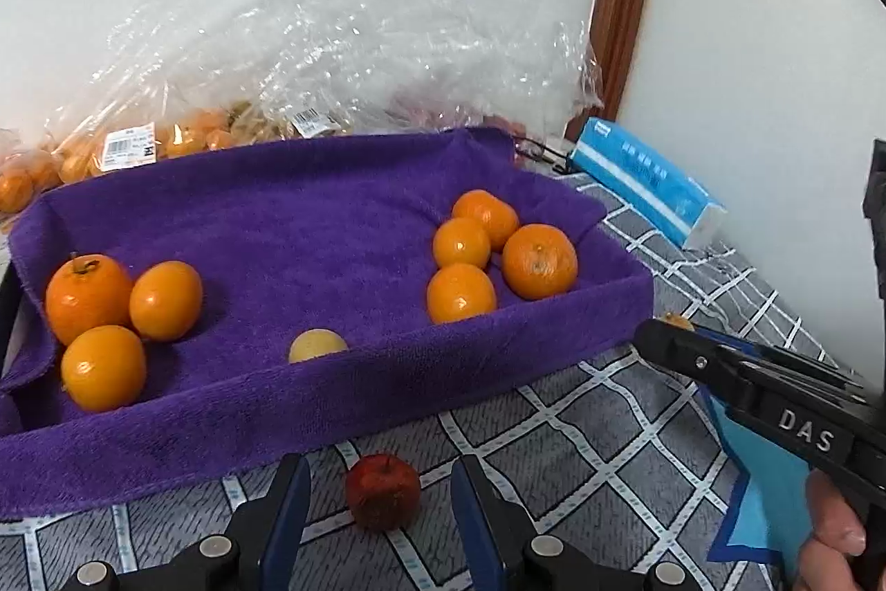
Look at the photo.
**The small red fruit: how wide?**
It measures about 23 millimetres.

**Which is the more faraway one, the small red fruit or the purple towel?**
The purple towel is deeper.

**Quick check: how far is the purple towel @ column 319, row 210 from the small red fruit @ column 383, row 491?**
It comes to 198 millimetres.

